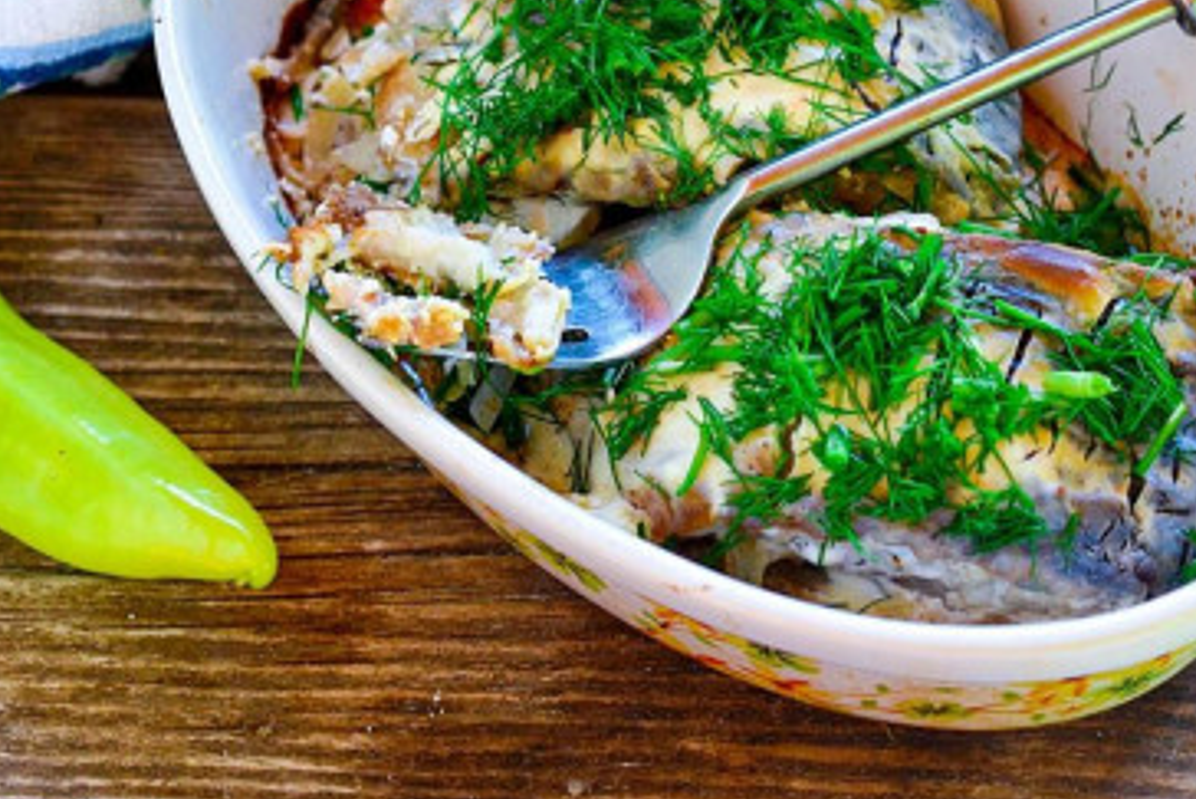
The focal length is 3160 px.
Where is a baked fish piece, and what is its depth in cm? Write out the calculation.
Pixel: (635, 70)
Edges: (267, 103), (1003, 44)
Size in pixels = √((1003 - 267)² + (103 - 44)²) = 738 px
Real size ≈ 13.2 cm
Distance = focal length · real size / size in pixels = 3160 · 13.2 / 738 = 56.5 cm
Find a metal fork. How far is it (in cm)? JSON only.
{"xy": [685, 238], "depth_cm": 54.1}
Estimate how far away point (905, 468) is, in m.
0.51
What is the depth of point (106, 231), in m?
0.62
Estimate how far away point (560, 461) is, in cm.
53.2
